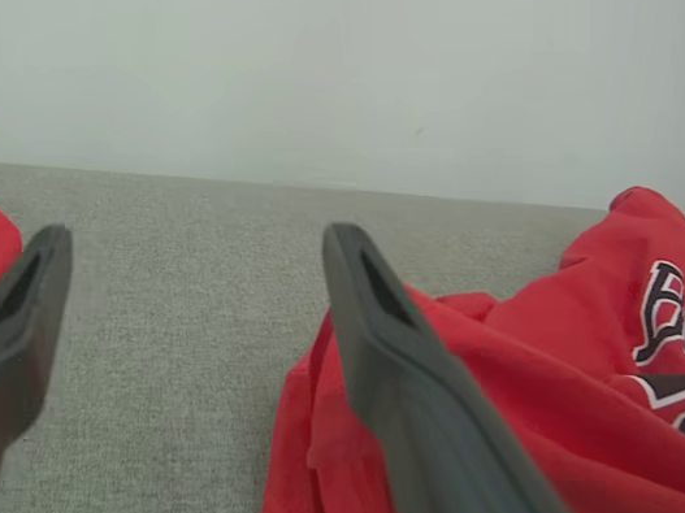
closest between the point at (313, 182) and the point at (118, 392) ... point at (118, 392)
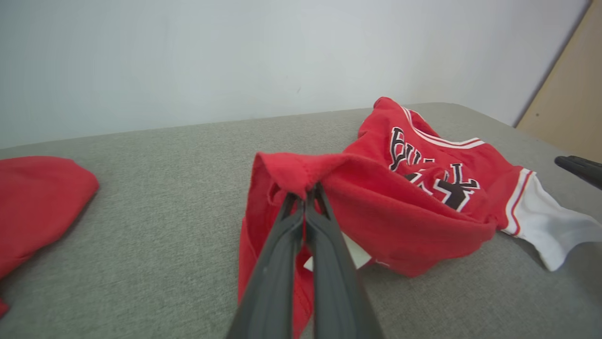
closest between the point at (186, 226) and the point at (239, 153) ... point at (186, 226)
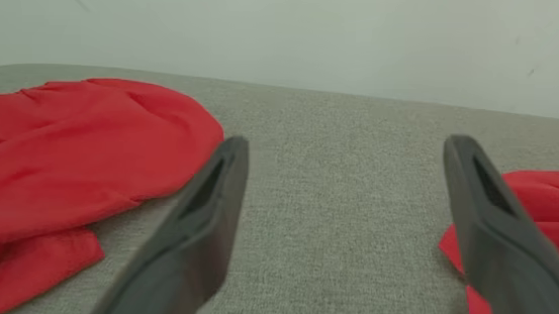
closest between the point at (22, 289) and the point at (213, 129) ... point at (22, 289)
